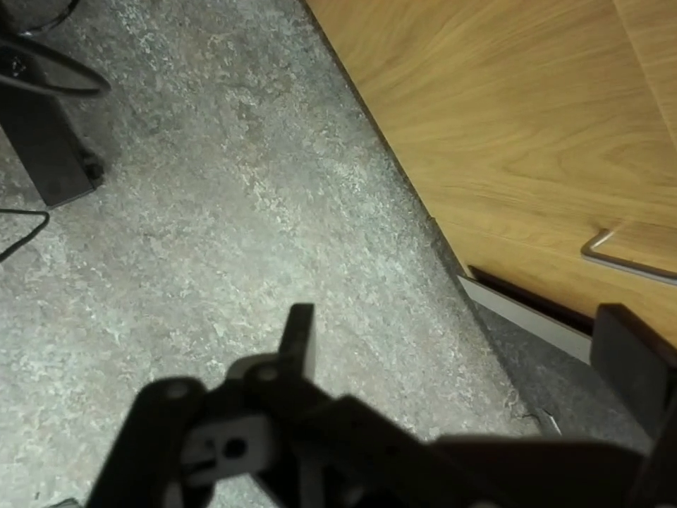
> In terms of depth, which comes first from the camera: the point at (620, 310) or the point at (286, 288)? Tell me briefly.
That's the point at (620, 310).
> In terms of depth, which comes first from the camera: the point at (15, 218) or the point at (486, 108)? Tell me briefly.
That's the point at (486, 108).
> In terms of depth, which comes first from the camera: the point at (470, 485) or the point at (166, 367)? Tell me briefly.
That's the point at (470, 485).
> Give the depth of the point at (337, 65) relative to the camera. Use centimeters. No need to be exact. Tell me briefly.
The depth is 79 cm.
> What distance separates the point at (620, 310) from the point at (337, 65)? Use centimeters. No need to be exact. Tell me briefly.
Best guess: 72 cm.
